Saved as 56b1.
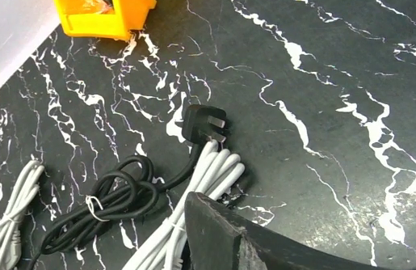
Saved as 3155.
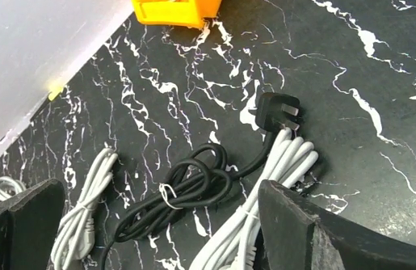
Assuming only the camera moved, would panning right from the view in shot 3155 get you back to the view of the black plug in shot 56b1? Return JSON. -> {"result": "yes"}
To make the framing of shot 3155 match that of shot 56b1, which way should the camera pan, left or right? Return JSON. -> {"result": "right"}
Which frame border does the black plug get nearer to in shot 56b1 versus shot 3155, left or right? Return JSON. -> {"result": "left"}
